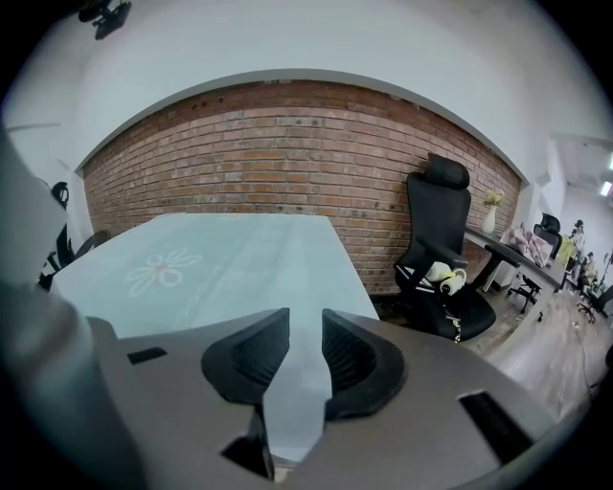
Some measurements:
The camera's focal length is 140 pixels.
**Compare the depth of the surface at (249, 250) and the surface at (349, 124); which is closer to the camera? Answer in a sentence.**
The nearer one is the surface at (249, 250).

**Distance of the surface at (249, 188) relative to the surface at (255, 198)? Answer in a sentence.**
It's about 68 mm.

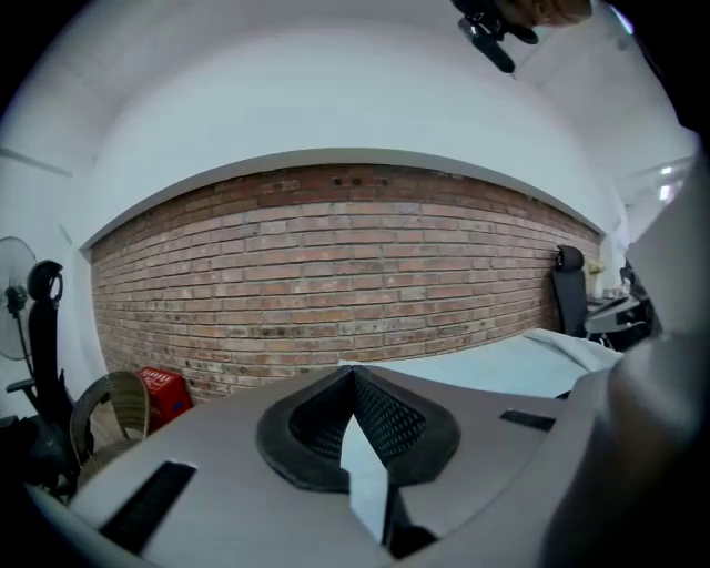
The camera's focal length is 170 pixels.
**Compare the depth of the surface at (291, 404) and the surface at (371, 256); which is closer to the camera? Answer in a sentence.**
The nearer one is the surface at (291, 404).

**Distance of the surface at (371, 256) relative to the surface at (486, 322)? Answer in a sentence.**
It's about 660 mm.

